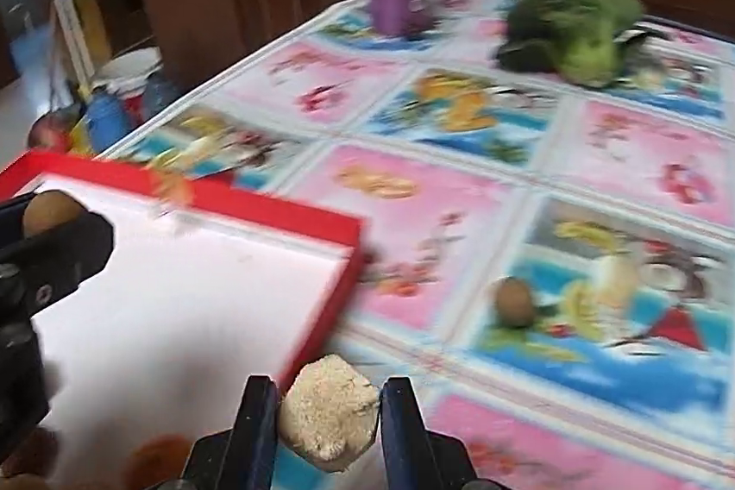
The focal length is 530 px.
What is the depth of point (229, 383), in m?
0.222
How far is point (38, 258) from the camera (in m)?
0.118
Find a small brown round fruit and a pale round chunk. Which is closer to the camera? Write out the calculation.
Small brown round fruit: at (49, 210), depth ≈ 14.1 cm
Pale round chunk: at (327, 424), depth ≈ 11.7 cm
Depths: 11.7 < 14.1
Closer to the camera: pale round chunk
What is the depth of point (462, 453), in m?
0.093
